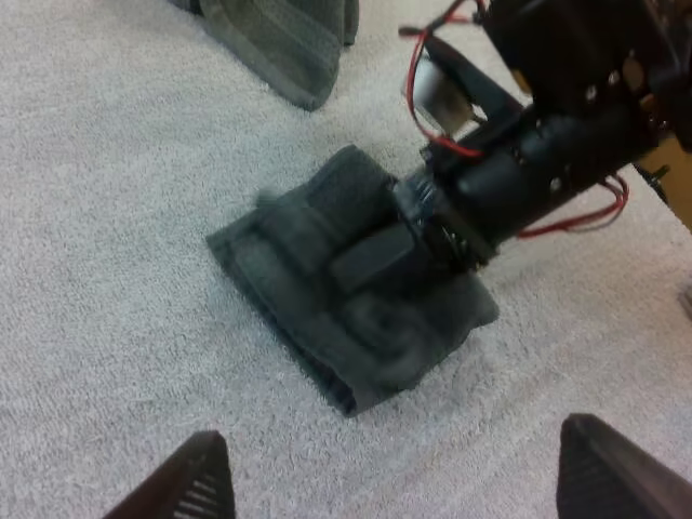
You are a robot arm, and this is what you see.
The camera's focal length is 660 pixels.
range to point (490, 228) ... 34.8cm
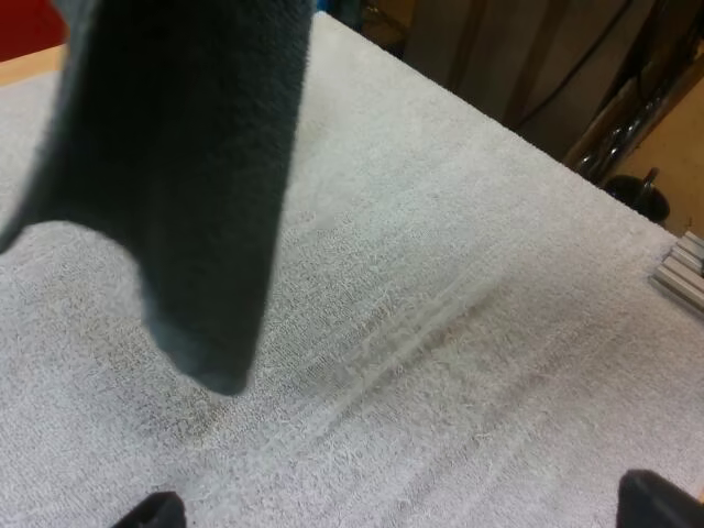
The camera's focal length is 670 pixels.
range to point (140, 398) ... 42.1cm
